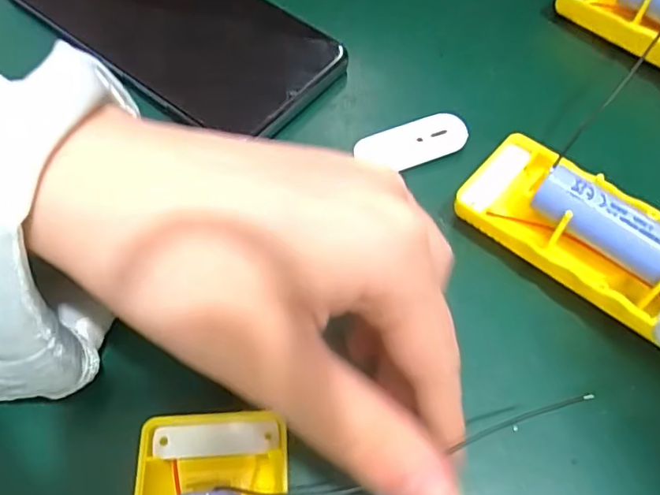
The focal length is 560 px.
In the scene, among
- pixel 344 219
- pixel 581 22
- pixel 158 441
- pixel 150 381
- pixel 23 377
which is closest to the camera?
pixel 344 219

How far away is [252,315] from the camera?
0.394 feet

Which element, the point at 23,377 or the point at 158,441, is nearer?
the point at 23,377

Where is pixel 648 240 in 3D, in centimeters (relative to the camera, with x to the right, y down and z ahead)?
(10.2, -0.2, 17.8)

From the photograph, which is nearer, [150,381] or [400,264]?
[400,264]

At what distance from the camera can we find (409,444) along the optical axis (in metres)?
0.126

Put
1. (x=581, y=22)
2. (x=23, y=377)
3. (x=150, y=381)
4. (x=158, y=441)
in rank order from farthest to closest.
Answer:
1. (x=581, y=22)
2. (x=150, y=381)
3. (x=158, y=441)
4. (x=23, y=377)

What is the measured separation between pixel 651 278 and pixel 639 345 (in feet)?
0.088

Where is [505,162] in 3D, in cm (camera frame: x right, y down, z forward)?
(6.8, -3.3, 21.7)

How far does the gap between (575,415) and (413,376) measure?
0.079m

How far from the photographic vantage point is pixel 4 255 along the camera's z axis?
0.118 metres

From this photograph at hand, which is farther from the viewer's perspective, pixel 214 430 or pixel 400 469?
pixel 214 430

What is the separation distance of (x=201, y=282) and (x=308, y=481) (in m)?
0.088

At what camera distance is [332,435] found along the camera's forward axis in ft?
0.409

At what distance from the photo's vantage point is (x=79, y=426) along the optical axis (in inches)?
7.08

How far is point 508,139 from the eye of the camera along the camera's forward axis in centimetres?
21.9

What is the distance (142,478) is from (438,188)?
0.151 meters

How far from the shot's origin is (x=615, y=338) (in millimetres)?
194

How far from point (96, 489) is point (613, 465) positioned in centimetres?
16.2

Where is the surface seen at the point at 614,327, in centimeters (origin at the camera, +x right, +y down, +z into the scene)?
(10.0, 2.8, 19.6)

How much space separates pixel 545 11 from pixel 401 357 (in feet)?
0.737

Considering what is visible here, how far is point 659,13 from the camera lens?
0.818 ft

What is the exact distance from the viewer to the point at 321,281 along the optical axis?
122 millimetres
